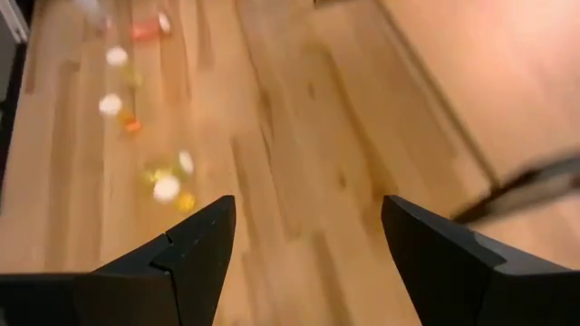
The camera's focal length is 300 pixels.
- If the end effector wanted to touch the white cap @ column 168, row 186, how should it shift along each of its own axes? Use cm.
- Shift 16.6 cm left, 11.1 cm down and 24.8 cm forward.
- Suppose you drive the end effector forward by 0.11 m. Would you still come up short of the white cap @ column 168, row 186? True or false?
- true
